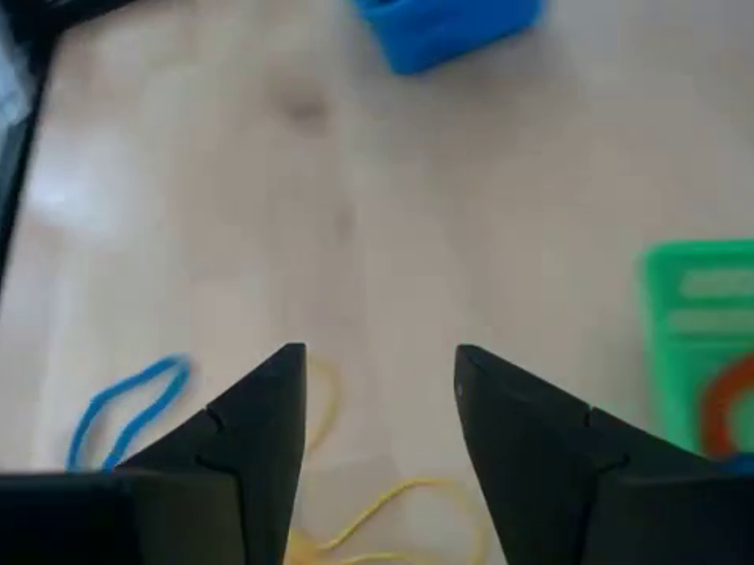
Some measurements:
Within the frame, could more equal-width items be lined up side by side to the right of the green basket at x=743, y=297 than to its left?
Answer:
no
Where would you grab the green basket at x=743, y=297, its left or right side, to pull it out toward the nearest side edge of the image?
Answer:
right
